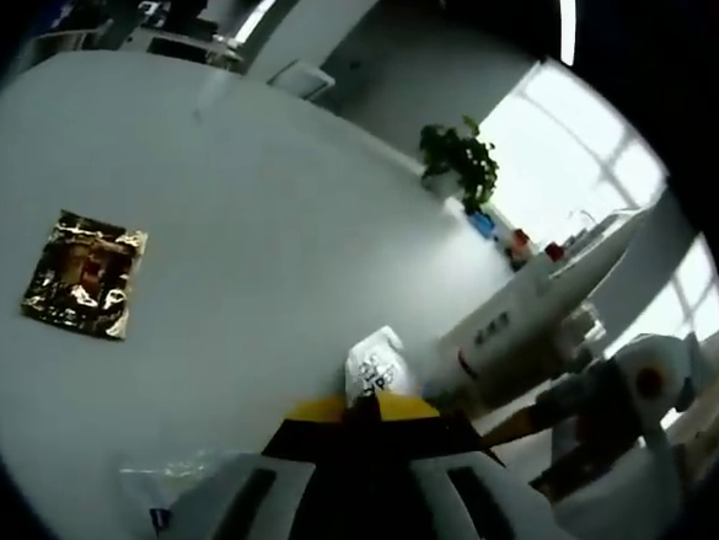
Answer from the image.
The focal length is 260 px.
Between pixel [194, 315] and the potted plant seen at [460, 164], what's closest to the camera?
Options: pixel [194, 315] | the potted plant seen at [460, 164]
pixel [194, 315]
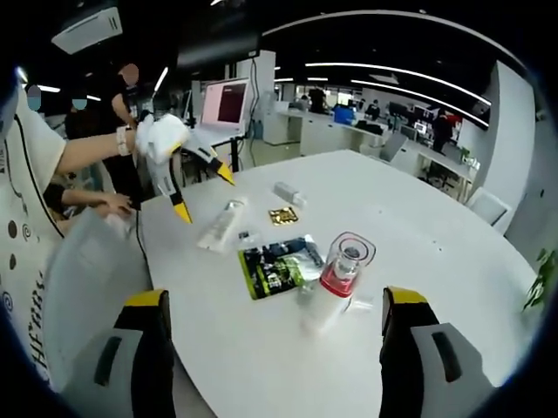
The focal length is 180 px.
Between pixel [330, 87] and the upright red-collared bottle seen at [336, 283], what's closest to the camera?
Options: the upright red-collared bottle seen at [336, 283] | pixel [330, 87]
the upright red-collared bottle seen at [336, 283]
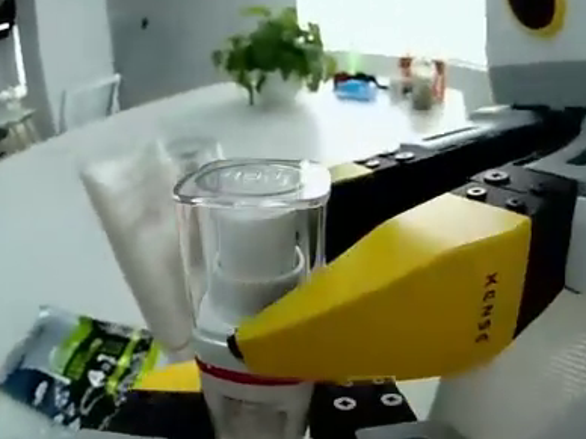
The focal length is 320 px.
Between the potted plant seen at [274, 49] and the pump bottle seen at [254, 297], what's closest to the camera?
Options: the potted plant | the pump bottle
the pump bottle
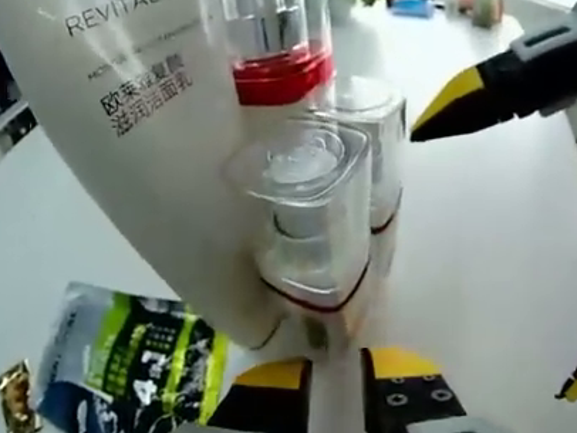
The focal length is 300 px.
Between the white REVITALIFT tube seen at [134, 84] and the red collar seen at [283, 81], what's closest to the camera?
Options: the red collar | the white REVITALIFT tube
the white REVITALIFT tube
